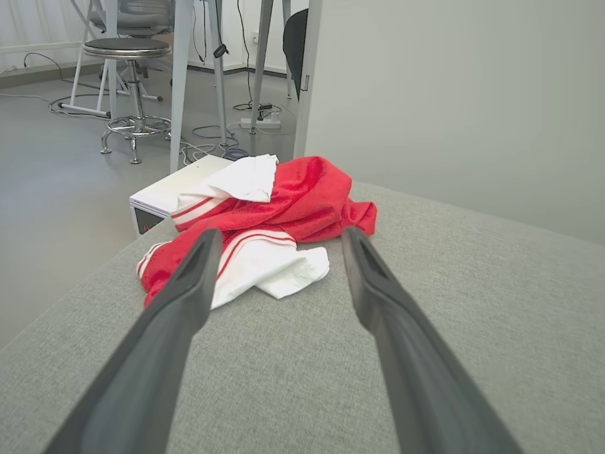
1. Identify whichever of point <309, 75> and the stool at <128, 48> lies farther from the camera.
stool at <128, 48>
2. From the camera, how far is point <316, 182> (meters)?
0.326
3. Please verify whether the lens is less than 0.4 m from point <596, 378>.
yes
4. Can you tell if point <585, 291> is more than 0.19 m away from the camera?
yes
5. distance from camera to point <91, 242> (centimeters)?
84.8
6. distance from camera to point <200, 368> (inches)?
8.7
